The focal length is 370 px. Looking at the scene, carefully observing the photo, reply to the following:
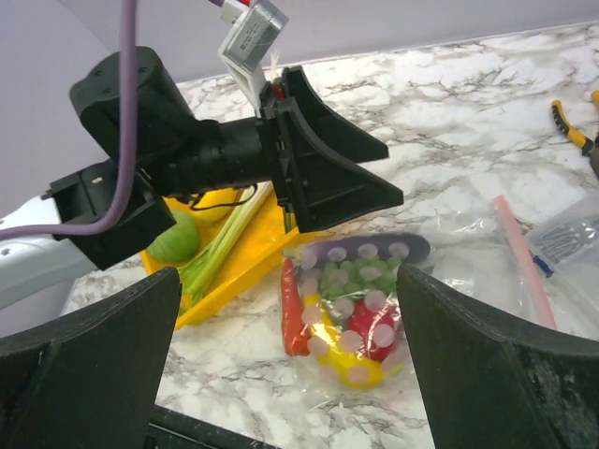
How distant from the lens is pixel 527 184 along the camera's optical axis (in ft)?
1.689

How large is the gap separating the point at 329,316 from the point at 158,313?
0.339 meters

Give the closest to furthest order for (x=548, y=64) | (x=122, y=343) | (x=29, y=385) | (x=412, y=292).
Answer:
(x=29, y=385)
(x=122, y=343)
(x=412, y=292)
(x=548, y=64)

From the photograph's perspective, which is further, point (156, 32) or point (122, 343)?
point (156, 32)

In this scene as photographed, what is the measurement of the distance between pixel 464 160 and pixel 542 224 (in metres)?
0.157

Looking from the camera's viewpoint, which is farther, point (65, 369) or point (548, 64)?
point (548, 64)

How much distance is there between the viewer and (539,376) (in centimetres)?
6.1

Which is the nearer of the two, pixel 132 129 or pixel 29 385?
pixel 29 385

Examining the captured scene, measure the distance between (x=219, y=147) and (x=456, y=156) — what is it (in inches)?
16.58

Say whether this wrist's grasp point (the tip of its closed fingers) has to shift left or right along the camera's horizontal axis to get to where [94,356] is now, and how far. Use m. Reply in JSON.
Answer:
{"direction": "left", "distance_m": 0.045}

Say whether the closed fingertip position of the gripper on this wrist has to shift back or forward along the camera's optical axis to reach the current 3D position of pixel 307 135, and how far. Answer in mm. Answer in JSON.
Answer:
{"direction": "forward", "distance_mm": 100}

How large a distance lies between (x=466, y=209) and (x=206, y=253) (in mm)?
432

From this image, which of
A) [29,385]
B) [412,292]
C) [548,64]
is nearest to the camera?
[29,385]

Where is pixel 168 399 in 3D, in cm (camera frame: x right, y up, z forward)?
(-21.5, -28.0, 58.8)

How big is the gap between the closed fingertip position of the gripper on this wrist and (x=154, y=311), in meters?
0.051

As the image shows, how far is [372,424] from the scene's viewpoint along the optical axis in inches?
18.38

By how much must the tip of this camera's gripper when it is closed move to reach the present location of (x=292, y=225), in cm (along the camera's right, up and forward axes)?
(-1.0, 2.1, 47.6)

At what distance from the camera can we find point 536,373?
6.2 cm

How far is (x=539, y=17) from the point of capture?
599 mm

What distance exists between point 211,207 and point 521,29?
2.023 ft

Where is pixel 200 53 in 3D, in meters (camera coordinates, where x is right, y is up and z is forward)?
(-0.235, 0.400, 0.846)

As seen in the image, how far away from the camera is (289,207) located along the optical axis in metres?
0.303

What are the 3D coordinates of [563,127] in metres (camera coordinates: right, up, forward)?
(0.371, 0.140, 0.514)

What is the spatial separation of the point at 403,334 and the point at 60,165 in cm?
78.7

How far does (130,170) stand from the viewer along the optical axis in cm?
25.4

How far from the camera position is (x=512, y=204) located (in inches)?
20.15

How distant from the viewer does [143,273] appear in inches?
28.26
